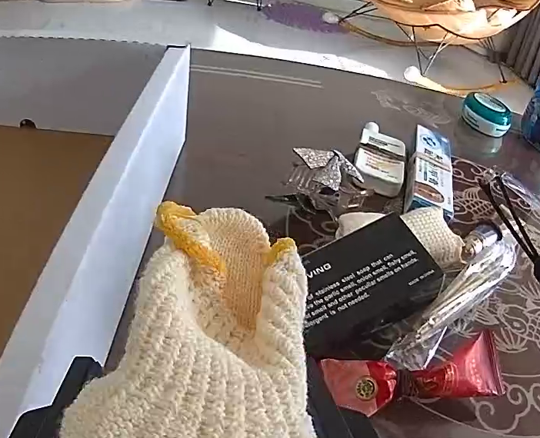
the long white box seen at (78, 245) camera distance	19 cm.
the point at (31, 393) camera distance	14 cm.
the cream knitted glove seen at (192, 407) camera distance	8 cm.
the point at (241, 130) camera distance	49 cm.
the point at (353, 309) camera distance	28 cm.
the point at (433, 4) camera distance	174 cm.
